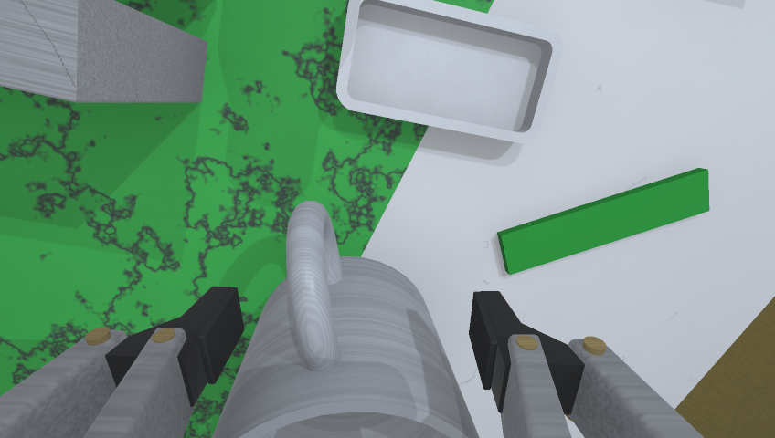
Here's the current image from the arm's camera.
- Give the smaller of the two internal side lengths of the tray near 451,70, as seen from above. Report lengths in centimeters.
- 3 cm
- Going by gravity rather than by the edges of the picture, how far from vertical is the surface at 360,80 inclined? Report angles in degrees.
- 90 degrees
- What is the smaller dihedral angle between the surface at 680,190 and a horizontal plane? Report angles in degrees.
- 0 degrees
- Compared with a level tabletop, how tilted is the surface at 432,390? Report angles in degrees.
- 90 degrees
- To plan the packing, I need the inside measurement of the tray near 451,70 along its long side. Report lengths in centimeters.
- 7 cm
